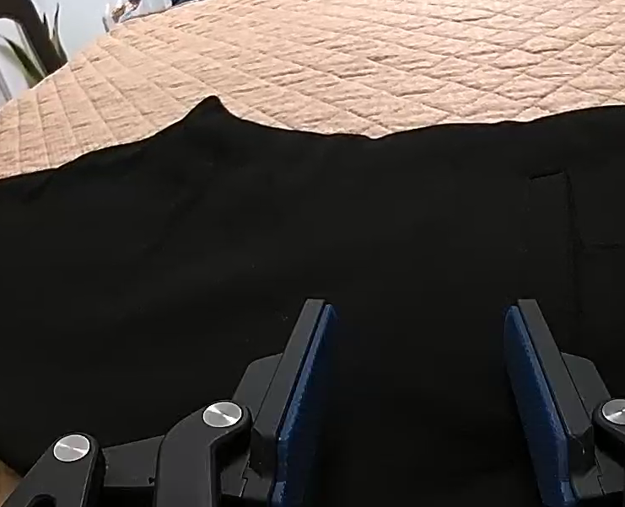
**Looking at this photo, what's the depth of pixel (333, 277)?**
About 174 millimetres.

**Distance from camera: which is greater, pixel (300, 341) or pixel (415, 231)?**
Pixel (415, 231).

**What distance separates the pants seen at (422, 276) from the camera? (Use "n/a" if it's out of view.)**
About 158 millimetres.

